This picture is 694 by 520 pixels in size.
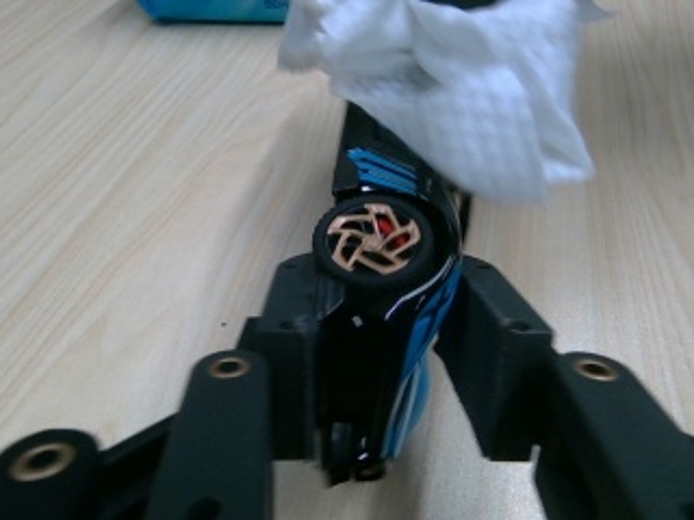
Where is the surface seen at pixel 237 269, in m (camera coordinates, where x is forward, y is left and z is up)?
(0.163, 0.038, -0.003)

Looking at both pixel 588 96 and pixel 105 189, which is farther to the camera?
pixel 588 96

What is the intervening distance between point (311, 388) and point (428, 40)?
0.067 m

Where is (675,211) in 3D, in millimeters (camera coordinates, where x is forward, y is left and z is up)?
(177, -123, 18)

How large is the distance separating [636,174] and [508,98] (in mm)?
133

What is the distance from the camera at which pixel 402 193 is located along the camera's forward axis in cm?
8.2

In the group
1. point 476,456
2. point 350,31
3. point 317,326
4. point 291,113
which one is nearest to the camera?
point 317,326

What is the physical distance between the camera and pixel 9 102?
23.1 centimetres

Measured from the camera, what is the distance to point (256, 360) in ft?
0.219

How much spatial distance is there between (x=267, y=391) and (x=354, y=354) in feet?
0.063

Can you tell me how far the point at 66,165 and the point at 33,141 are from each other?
0.028 metres

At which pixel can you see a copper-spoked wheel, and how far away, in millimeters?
(376,239), 76 millimeters

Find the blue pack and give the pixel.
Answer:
(211, 9)

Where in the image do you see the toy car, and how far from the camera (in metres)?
(380, 282), 0.073 metres

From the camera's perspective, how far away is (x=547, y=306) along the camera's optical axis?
0.152m

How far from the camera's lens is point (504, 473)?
0.395 feet

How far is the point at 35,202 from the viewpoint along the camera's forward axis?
0.186 meters

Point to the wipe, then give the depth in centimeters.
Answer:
(450, 92), 9.1 centimeters

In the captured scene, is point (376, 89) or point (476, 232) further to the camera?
point (476, 232)

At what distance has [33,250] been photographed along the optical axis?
17.0cm

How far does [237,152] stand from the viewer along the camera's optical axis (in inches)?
7.97
